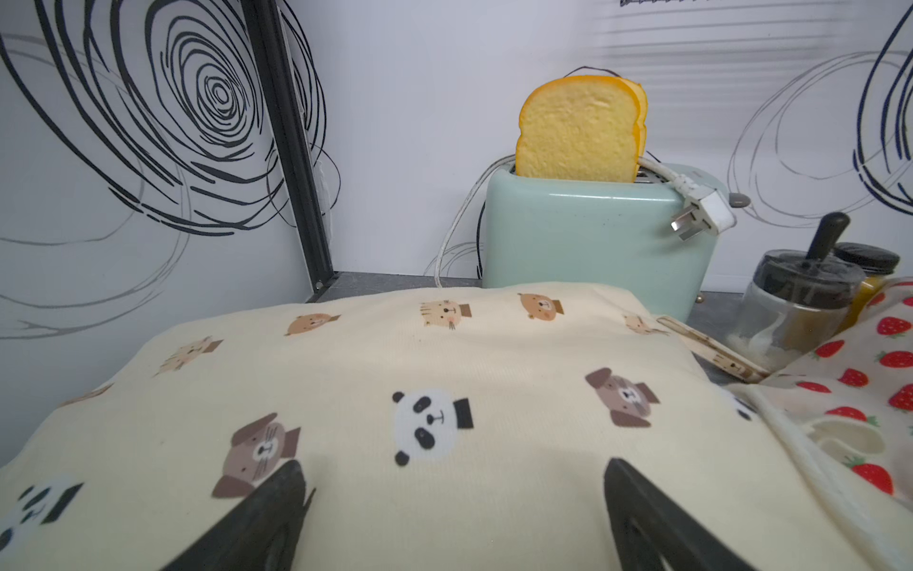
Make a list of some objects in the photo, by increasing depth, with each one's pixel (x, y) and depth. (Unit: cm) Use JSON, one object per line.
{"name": "cream animal print cloth", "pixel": [454, 428], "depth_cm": 12.4}
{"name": "white power plug", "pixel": [705, 209], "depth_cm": 24.0}
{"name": "bread slice", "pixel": [591, 128], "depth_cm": 27.0}
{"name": "mint green toaster", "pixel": [621, 235], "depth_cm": 28.2}
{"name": "glass seasoning jar", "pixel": [792, 302], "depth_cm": 29.0}

